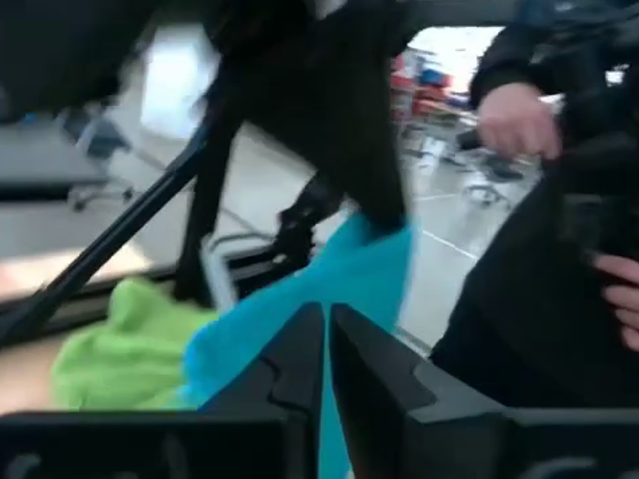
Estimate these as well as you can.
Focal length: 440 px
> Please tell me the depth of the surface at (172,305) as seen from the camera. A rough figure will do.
The surface at (172,305) lies at roughly 58 cm from the camera.
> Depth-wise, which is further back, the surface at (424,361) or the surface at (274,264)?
Comparing the surface at (274,264) and the surface at (424,361), the more distant object is the surface at (274,264).
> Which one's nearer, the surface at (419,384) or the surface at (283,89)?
Weighing the surface at (419,384) against the surface at (283,89) for camera distance, the nearer is the surface at (419,384).
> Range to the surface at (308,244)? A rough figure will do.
From the lens, the surface at (308,244) is about 80 cm away.
